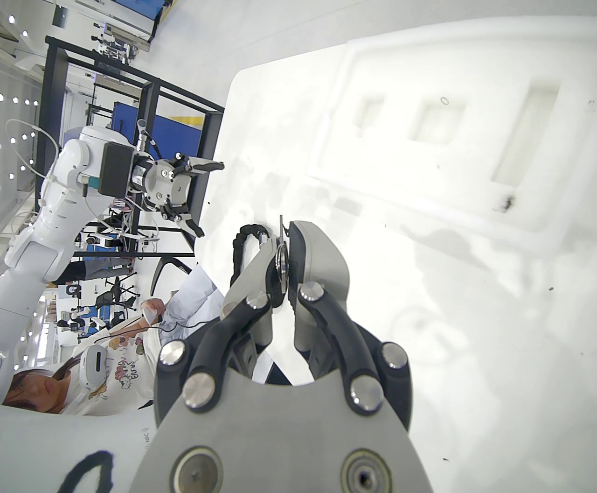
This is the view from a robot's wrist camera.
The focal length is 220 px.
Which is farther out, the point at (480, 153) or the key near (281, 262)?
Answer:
The point at (480, 153) is more distant.
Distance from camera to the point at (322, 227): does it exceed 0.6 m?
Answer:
no
